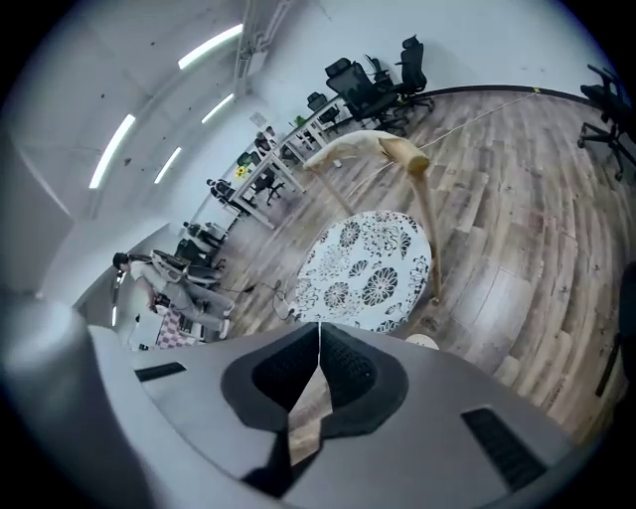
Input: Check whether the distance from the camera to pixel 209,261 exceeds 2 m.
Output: Yes.
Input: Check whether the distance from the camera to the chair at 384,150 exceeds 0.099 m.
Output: Yes.
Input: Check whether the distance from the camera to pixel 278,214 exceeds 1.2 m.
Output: Yes.
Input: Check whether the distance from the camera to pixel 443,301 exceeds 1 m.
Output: No.
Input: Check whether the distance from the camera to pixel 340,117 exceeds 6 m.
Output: No.
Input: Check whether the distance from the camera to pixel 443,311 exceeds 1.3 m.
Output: No.
